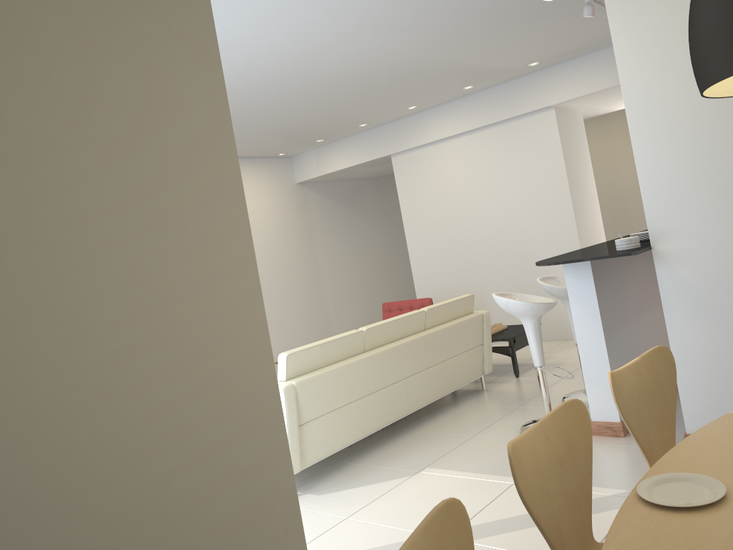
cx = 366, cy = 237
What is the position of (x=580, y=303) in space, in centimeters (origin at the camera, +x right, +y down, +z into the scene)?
(142, 44, 421)

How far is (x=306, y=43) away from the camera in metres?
5.05

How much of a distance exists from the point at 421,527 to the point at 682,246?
9.47 ft

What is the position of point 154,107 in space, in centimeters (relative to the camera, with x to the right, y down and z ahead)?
(-61, -38, 184)

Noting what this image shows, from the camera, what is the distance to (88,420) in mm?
1568

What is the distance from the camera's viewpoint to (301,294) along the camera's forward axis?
9970mm

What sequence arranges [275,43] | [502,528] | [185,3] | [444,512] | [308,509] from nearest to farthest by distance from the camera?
[444,512], [185,3], [502,528], [308,509], [275,43]

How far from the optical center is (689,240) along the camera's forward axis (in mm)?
3598

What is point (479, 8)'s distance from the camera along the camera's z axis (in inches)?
195

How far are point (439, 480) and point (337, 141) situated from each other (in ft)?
21.1

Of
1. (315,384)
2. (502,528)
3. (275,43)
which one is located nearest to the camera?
(502,528)

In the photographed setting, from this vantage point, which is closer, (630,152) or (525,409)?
(525,409)

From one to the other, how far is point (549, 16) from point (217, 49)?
4.20m

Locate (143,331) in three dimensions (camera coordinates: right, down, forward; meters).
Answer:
(-0.60, 0.25, 1.71)

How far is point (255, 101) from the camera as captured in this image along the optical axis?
6.51 metres

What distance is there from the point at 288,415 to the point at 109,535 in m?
2.46

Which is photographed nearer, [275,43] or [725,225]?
[725,225]

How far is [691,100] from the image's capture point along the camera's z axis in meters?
3.52

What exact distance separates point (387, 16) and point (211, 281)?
3.45m

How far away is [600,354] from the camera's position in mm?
4152

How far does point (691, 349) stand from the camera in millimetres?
3649

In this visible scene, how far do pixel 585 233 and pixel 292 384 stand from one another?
475 cm

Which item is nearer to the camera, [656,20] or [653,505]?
[653,505]
